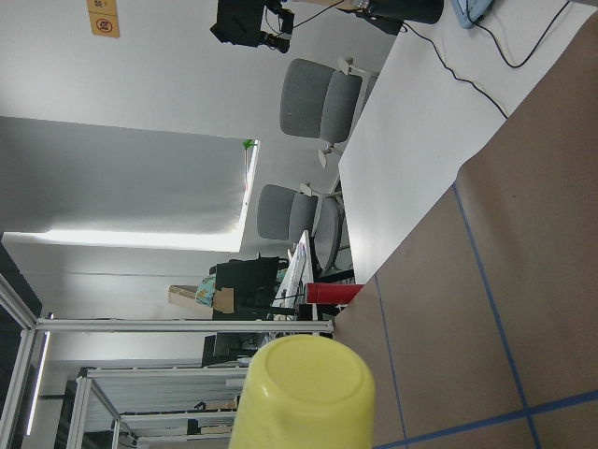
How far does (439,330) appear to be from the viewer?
83.0 cm

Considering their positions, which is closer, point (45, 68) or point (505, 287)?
point (505, 287)

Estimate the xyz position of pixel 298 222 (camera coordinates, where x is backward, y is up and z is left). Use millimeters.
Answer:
(-3147, 6, 12)

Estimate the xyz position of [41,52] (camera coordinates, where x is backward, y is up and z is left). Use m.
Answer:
(-2.609, 1.031, 1.567)

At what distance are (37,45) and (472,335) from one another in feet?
9.499

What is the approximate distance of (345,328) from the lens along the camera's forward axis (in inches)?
52.77

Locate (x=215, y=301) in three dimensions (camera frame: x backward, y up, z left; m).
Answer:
(-2.224, -0.404, 0.436)

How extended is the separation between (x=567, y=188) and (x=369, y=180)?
942mm

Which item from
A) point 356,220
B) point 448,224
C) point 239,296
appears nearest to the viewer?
point 448,224

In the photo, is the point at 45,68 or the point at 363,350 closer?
the point at 363,350

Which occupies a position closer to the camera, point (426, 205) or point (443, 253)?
point (443, 253)

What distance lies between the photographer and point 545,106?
59.7 centimetres

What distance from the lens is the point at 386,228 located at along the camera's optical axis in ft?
4.364

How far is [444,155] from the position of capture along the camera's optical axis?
1.034 meters

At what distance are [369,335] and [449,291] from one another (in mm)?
407

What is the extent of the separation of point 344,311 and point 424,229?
53.8cm

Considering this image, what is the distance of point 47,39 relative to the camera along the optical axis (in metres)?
2.545

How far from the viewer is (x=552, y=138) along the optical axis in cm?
58.2

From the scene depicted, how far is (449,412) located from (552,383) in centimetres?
26.3

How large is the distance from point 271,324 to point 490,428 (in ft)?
2.649

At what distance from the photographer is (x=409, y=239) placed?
961 mm

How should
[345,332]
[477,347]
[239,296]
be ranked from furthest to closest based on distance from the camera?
[239,296]
[345,332]
[477,347]

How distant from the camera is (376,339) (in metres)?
1.116
